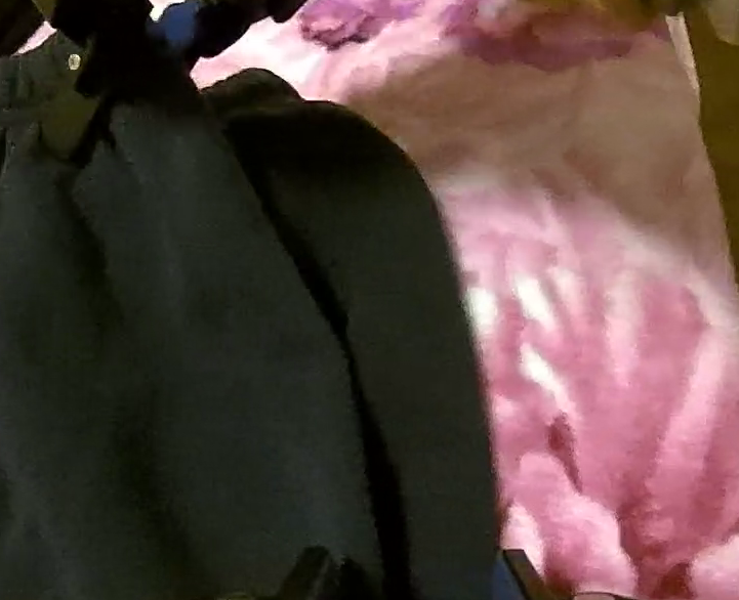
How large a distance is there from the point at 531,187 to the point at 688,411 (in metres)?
0.093

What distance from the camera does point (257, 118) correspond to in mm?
257

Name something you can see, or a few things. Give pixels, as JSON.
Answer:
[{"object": "dark navy garment", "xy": [183, 342]}]

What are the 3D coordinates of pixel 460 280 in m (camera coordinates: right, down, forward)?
(0.028, -0.006, 0.237)

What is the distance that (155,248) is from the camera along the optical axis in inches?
8.90

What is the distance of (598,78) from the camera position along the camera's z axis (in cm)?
27.4

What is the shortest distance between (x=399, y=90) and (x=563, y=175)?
0.253ft

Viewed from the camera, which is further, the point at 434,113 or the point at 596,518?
the point at 434,113

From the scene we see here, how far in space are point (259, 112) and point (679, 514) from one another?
0.613 ft

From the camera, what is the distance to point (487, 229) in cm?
24.6

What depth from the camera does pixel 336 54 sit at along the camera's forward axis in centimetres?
31.3

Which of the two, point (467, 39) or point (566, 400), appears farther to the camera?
point (467, 39)

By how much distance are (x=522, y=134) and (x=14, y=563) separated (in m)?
0.216

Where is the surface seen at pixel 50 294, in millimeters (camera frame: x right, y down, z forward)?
(-98, -4, 221)

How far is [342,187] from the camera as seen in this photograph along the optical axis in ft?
0.794

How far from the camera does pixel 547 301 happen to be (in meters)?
0.227

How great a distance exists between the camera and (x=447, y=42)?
0.987 ft

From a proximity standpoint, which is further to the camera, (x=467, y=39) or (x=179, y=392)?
(x=467, y=39)
